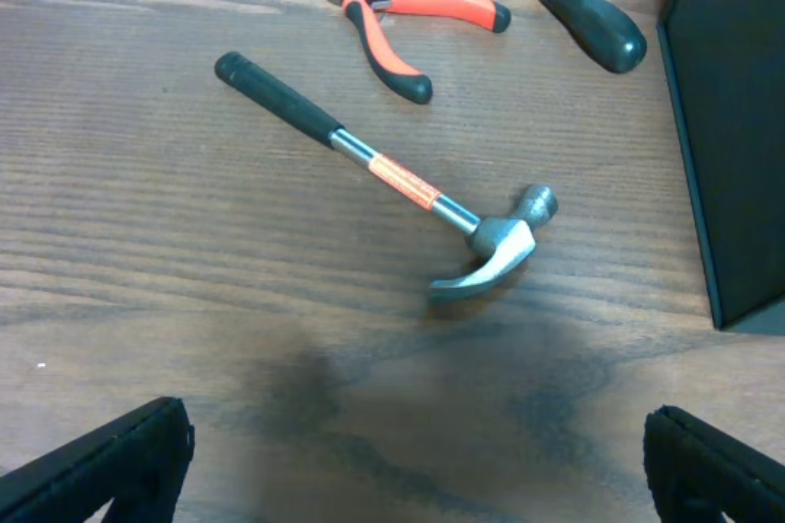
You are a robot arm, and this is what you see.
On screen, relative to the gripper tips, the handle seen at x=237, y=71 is higher.
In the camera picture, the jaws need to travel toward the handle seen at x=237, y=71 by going up.
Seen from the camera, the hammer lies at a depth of 18 centimeters.
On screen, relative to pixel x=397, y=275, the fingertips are lower.
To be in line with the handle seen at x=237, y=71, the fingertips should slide 9 centimeters to the left.
